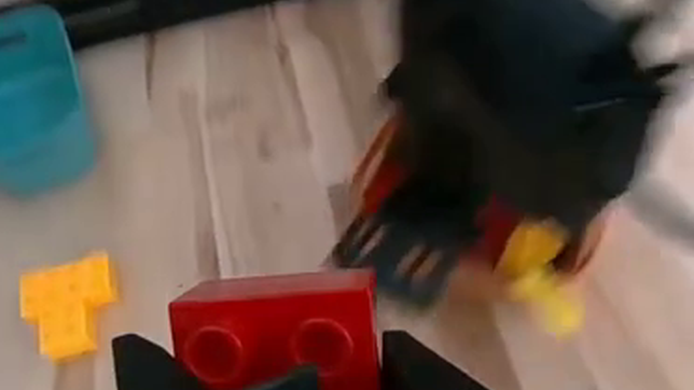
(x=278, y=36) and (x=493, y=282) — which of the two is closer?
(x=493, y=282)

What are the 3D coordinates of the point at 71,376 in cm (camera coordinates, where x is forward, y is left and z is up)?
(39.4, 18.7, -12.3)

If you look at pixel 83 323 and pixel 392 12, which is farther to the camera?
pixel 392 12

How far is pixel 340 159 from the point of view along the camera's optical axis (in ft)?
1.58

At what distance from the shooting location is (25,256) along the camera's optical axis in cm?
45.3

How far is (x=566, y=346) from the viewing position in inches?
14.98

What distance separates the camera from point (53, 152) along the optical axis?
0.46 m

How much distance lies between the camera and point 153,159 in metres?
0.50

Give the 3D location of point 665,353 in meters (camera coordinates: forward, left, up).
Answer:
(0.372, -0.197, -0.099)

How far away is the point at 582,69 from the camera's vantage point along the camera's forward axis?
0.631ft

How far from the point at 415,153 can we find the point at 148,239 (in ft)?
0.81

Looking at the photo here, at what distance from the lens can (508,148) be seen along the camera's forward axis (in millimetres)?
211

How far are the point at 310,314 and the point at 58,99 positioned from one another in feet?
1.70

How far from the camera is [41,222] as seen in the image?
47.0 cm

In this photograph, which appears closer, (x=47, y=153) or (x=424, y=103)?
(x=424, y=103)

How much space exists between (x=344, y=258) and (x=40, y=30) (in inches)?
15.77

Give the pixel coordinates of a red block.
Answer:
(278,377)

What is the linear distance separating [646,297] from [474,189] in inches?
6.99
